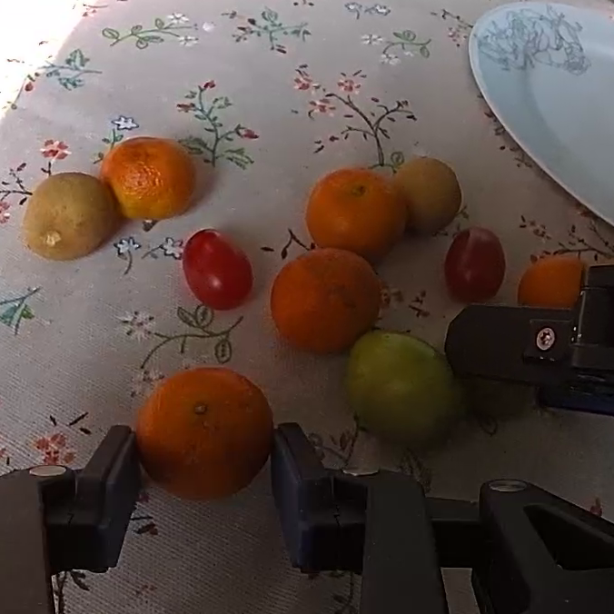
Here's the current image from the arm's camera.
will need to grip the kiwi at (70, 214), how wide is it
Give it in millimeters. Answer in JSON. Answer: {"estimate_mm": 30}
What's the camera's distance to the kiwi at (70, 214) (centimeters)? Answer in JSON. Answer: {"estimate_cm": 20.0}
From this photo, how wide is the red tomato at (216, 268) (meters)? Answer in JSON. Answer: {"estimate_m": 0.025}
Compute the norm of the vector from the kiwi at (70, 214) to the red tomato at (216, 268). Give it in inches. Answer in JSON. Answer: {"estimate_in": 1.8}
